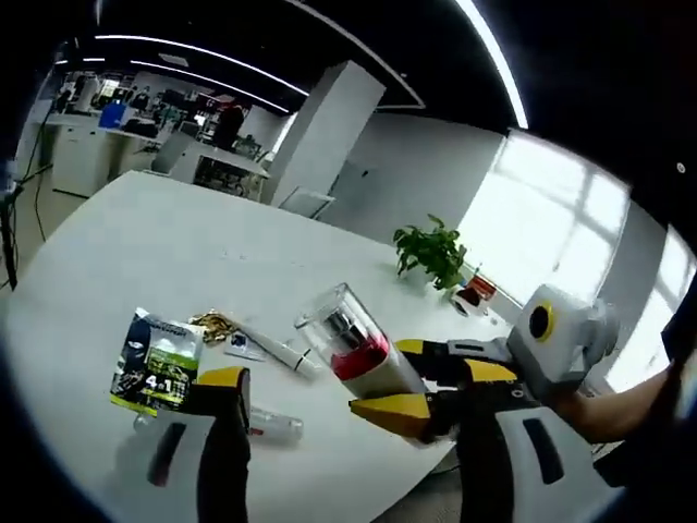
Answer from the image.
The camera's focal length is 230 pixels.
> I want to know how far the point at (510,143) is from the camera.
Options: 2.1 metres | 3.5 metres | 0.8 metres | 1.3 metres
2.1 metres
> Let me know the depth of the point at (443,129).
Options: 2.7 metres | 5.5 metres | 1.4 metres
2.7 metres
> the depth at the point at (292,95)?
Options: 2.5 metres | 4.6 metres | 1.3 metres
4.6 metres
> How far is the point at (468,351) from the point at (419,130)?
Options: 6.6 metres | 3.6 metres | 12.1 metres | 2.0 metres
3.6 metres
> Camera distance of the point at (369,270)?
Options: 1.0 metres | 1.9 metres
1.0 metres
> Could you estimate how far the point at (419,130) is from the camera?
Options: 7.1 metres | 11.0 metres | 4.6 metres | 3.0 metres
3.0 metres
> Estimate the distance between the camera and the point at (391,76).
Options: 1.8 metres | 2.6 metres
2.6 metres
